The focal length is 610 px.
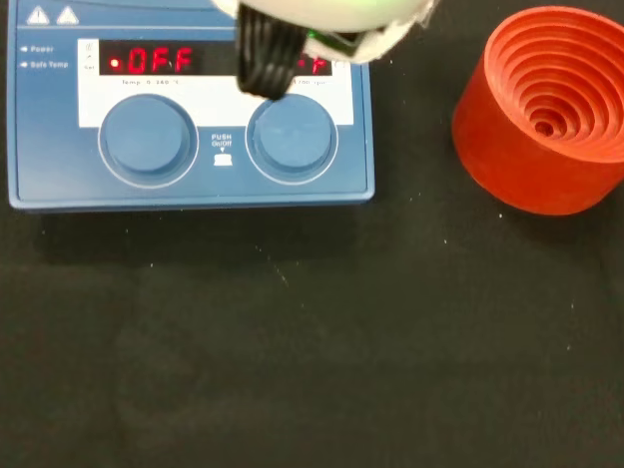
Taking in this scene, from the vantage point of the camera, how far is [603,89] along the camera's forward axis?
319 millimetres

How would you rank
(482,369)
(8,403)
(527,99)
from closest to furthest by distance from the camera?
(8,403)
(482,369)
(527,99)

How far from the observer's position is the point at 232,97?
27.5 cm

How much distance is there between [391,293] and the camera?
28.9cm

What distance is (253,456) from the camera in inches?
9.89

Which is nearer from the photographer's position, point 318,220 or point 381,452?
point 381,452

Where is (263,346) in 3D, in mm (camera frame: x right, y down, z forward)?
(-22, 50, 271)

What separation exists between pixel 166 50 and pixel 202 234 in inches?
3.35

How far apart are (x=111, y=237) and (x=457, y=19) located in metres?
0.239

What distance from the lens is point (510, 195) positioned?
1.024 ft

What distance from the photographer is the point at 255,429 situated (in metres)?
0.256

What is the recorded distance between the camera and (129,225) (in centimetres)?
28.9

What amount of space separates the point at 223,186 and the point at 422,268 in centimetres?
10.4

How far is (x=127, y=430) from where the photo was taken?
250 millimetres

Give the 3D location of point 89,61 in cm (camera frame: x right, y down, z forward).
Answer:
(-9.7, -7.6, 27.0)

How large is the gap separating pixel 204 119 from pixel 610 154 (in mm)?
189

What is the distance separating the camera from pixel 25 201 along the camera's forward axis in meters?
0.260

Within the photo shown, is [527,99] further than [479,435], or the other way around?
[527,99]

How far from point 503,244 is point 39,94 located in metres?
0.227

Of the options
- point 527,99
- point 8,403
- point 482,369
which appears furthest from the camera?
point 527,99

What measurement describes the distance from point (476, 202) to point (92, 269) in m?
0.191

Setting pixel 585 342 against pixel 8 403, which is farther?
pixel 585 342

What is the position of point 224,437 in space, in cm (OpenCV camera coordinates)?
(-3.6, 8.4, 25.3)
